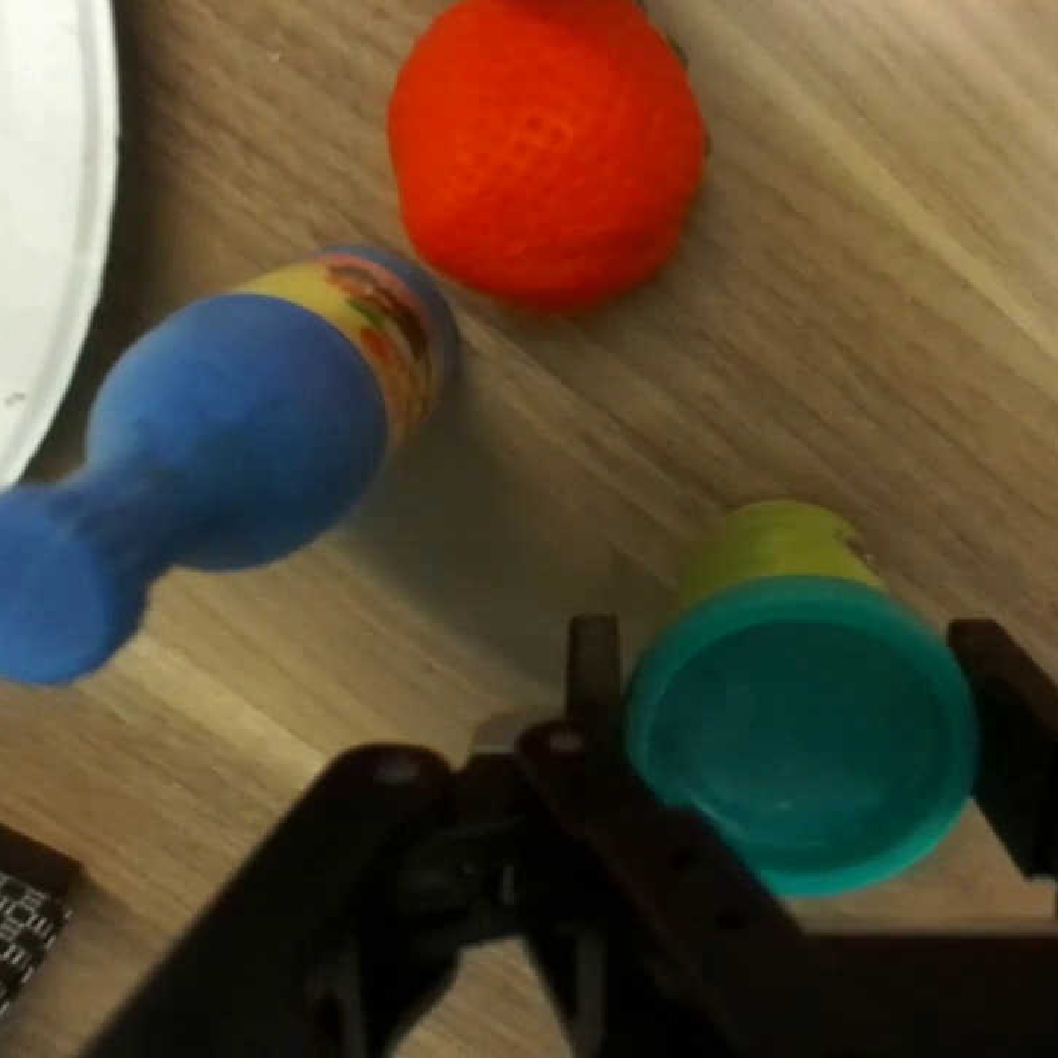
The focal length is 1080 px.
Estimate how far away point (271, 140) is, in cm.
18.0
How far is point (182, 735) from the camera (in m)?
0.227
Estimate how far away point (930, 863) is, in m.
0.225
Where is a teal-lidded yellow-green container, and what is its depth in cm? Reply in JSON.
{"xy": [804, 736], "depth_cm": 15.8}
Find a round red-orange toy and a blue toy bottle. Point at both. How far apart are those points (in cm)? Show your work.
Round red-orange toy: pixel (547, 155), depth ≈ 13.7 cm
Blue toy bottle: pixel (231, 425), depth ≈ 11.5 cm
Gap across the image ≈ 4.9 cm
Depth gap = 13.7 - 11.5 = 2.2 cm
Total distance = √(gap across the image² + depth gap²) = √(4.9² + 2.2²) = 5.4 cm
